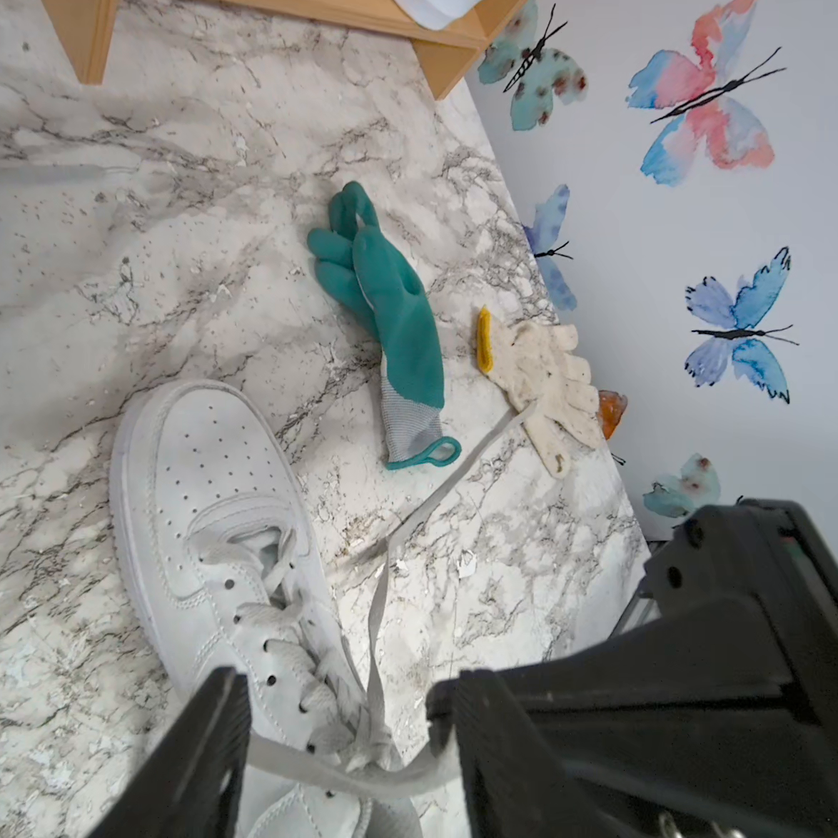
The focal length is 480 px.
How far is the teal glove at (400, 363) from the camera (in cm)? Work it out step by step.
Real size ≈ 21.1 cm
Edge pixels: (338, 194), (438, 467)
Size in pixels = √((438 − 338)² + (467 − 194)²) = 291 px
Depth = focal length × real size / size in pixels = 480 × 21.1 / 291 = 34.8 cm
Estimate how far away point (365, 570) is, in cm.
32.8
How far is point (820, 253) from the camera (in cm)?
44.4
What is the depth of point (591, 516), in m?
0.513
